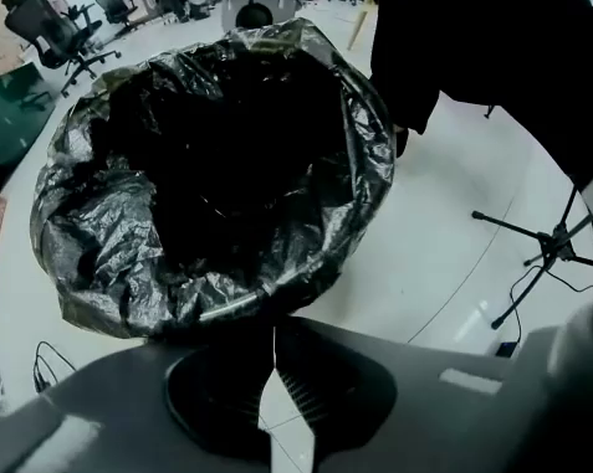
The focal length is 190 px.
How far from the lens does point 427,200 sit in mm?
432

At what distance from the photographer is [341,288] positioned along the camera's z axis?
0.355 metres

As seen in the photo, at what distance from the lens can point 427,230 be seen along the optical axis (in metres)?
0.406

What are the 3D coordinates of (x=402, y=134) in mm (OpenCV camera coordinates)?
(256, -236, 387)

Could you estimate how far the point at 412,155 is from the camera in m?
0.473

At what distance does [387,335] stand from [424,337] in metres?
0.087

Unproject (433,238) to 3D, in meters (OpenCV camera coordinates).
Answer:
(0.322, 0.009, 0.401)

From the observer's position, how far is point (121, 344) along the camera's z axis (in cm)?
27.1

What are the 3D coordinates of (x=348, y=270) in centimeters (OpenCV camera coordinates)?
(10.4, 6.6, 36.8)

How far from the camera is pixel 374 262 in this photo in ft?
1.227

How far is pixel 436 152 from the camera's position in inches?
19.34

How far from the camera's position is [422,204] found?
1.401 ft

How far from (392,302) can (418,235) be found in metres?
0.166

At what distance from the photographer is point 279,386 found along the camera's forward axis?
0.939 feet
